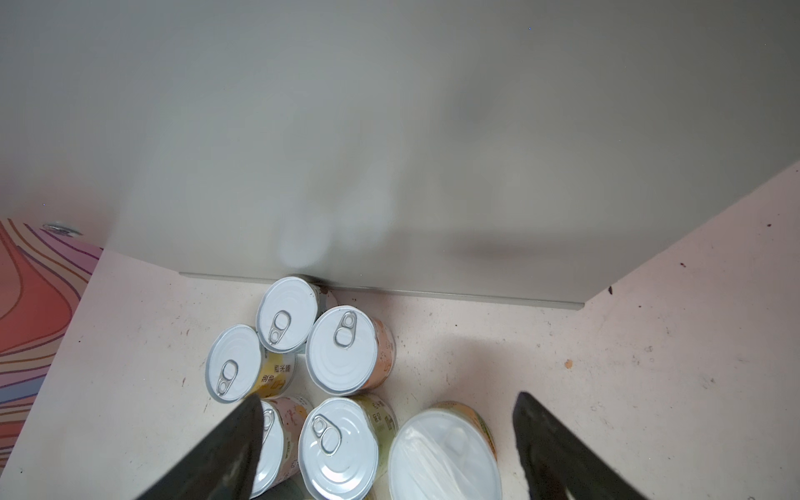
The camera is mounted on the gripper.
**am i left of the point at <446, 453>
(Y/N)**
Y

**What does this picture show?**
It shows several small cans on a pale surface in front of a grey panel, with a gripper's dark fingers at the bottom.

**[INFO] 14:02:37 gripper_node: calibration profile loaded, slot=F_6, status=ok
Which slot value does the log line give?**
F_6

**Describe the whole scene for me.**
A group of small cans stands on a pale, speckled surface, most of them with silver pull-tab lids and one with a whitish cover. A large plain grey panel rises behind them, and a colourful wavy pattern shows at the left edge. Two dark gripper fingers reach in from the bottom.

